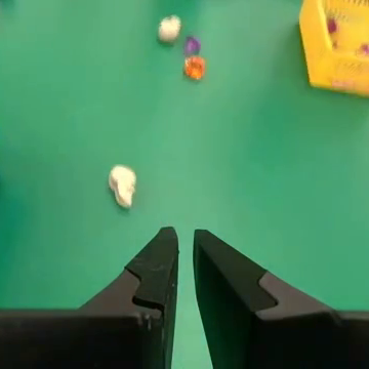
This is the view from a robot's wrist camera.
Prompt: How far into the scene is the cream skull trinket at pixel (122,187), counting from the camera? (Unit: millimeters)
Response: It's roughly 269 millimeters from the lens.

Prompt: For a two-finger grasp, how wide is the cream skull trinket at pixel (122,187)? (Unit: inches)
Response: The cream skull trinket at pixel (122,187): about 0.9 inches.

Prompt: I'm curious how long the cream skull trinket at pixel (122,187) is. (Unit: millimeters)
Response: It measures roughly 35 millimeters.

